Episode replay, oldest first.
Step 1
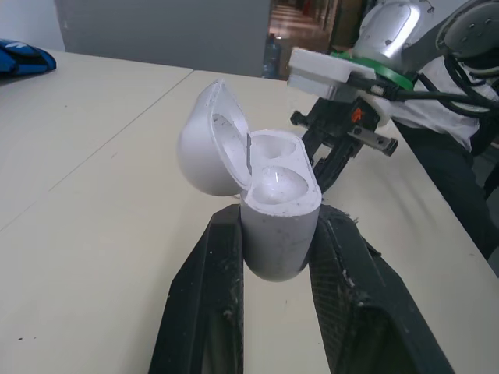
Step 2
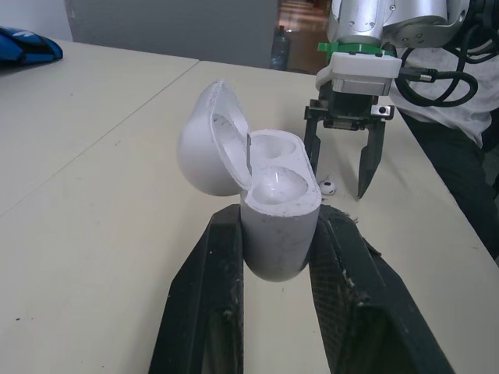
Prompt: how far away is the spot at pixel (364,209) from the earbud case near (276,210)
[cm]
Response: 24.9cm

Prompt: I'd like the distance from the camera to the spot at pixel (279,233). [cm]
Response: 7.3cm

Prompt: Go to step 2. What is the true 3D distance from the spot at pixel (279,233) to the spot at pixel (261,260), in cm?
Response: 1.1cm

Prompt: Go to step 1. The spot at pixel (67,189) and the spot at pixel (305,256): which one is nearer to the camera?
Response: the spot at pixel (305,256)

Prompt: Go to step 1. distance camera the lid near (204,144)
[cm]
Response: 7.1cm

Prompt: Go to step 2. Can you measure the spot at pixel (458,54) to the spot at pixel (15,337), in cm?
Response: 42.1cm

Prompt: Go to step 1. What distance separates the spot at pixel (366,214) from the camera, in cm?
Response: 30.8cm

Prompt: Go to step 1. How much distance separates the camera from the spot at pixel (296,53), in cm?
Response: 20.6cm

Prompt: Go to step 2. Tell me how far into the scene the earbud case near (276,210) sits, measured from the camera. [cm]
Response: 7.1cm

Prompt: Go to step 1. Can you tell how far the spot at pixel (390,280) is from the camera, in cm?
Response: 6.3cm

